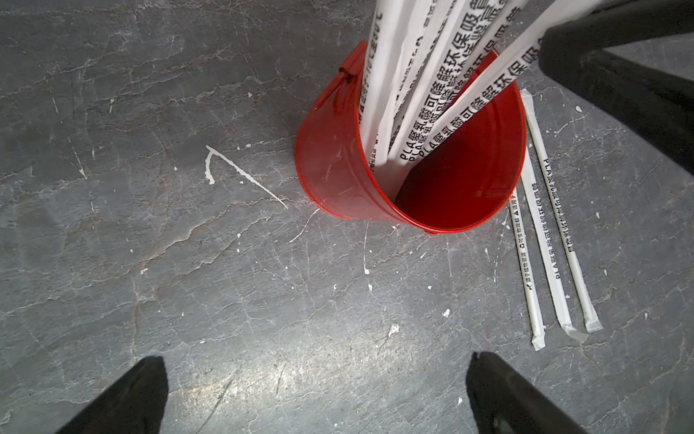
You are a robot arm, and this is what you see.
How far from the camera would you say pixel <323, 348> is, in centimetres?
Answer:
Roughly 25.6cm.
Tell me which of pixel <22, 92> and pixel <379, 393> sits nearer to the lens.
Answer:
Should be pixel <22, 92>.
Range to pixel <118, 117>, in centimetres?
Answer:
The depth is 19.7cm.
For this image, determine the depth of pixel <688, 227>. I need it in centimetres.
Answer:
I'd say 43.1cm.
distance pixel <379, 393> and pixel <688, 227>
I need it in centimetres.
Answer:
The distance is about 42.7cm.
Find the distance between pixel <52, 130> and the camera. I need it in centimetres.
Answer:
It's roughly 18.3cm from the lens.
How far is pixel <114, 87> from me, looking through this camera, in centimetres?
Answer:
Roughly 19.5cm from the viewpoint.
